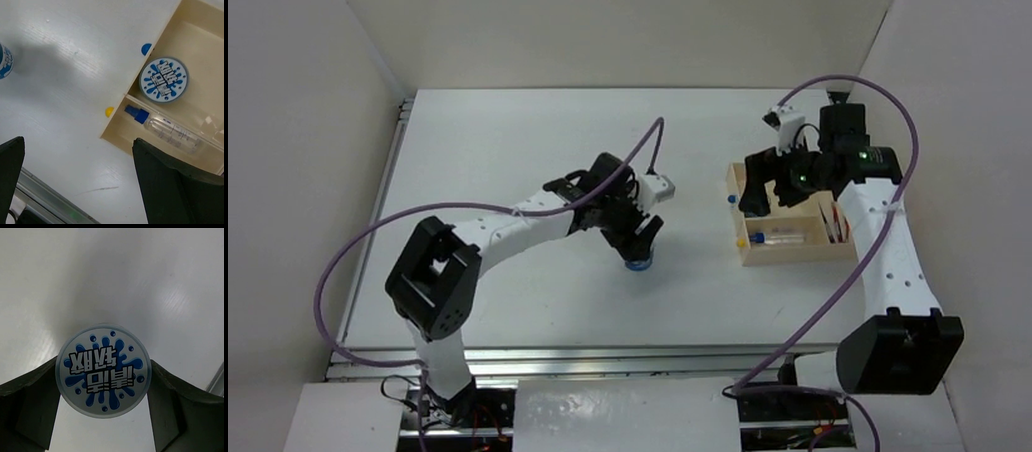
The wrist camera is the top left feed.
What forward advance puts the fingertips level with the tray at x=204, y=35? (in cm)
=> Roughly 21.1 centimetres ahead of the tips.
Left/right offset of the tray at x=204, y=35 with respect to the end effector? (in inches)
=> About 7.5 inches to the right, I think.
